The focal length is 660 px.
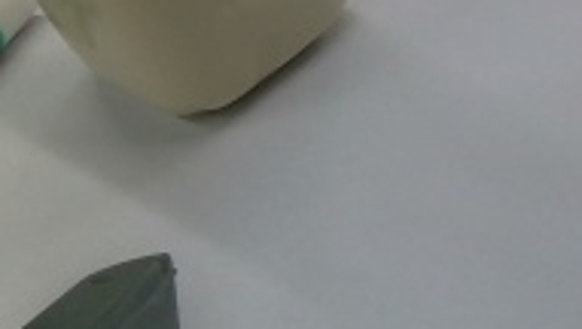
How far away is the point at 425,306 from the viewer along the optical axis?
0.499 feet

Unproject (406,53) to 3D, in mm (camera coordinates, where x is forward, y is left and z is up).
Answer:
(221, -39, 37)

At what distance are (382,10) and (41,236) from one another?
134 millimetres

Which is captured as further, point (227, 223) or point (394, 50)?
point (394, 50)

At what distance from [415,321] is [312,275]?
0.100 ft

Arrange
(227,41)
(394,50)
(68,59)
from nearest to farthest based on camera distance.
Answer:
(227,41), (394,50), (68,59)

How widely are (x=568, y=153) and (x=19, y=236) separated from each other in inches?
6.24

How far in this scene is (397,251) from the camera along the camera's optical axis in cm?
16.5

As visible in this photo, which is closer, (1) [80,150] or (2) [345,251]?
(2) [345,251]

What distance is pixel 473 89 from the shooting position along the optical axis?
20.0 centimetres

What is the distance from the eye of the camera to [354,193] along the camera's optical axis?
0.600 ft

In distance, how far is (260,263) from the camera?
175 mm

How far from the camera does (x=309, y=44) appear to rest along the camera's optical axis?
0.238 m

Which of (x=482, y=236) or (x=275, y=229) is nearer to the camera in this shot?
(x=482, y=236)

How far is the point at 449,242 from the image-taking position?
163mm

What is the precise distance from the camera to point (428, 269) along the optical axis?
0.159 metres

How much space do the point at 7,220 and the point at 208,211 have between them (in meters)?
0.064

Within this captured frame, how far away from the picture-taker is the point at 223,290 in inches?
6.75

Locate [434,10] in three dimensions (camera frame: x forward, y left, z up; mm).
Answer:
(233, -50, 53)

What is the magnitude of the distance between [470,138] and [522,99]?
22 mm

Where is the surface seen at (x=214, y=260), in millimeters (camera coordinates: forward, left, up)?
(179, 20, -26)

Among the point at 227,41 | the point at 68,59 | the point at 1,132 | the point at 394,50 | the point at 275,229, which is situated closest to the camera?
the point at 275,229
